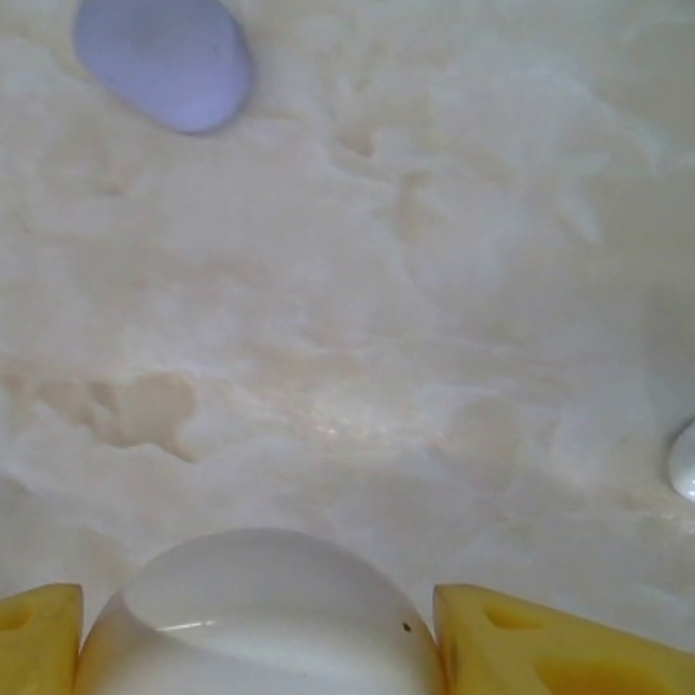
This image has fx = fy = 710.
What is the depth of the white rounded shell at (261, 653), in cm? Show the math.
Real span: about 4.4 cm
Edge pixels: (83, 653), (435, 653)
Span in pixels = 435 - 83 = 352 px
Distance from the camera = focal length * real span / span in pixels = 710 * 4.4 / 352 = 8.9 cm
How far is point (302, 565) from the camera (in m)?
0.09
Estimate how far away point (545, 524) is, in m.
0.19
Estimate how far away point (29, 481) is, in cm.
24.4
